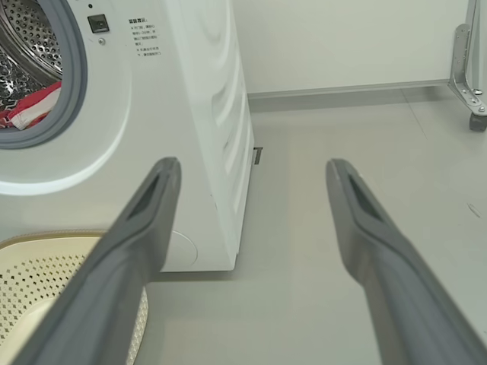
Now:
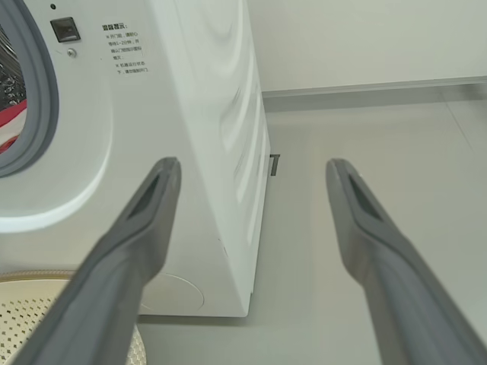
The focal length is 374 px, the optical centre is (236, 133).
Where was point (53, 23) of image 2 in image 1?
[89, 18]
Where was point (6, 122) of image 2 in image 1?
[37, 102]
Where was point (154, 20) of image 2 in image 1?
[167, 16]
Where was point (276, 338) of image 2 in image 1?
[258, 289]
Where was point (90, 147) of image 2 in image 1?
[110, 118]
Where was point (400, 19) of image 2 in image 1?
[366, 29]
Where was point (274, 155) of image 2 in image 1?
[257, 147]
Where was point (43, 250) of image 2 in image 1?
[62, 211]
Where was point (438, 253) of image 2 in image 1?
[395, 222]
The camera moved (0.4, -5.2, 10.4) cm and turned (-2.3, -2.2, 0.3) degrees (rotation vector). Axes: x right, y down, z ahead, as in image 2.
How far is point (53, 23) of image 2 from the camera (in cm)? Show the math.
Match in image 1: (89, 18)
Lens distortion: small
Corrected for the turn = (89, 18) rotated by (2.3, 2.2, -0.3) degrees = (103, 4)
Disparity in x = 103 - 53 = 50 px
Pixels from centre = 103 - 236 = -133 px
Depth = (focal length × move right - pixels from centre × move ahead) / disparity = (374 × 0.4 - (-133) × 10.4) / 50 = (149.6 - (-1383.2)) / 50 = 1532.8 / 50 = 30.7 cm
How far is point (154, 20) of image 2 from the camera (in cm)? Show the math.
Match in image 1: (167, 16)
Lens distortion: small
Corrected for the turn = (167, 16) rotated by (2.3, 2.2, -0.3) degrees = (180, 0)
Disparity in x = 180 - 154 = 26 px
Pixels from centre = 180 - 236 = -56 px
Depth = (focal length × move right - pixels from centre × move ahead) / disparity = (374 × 0.4 - (-56) × 10.4) / 26 = (149.6 - (-582.4)) / 26 = 732 / 26 = 28.2 cm
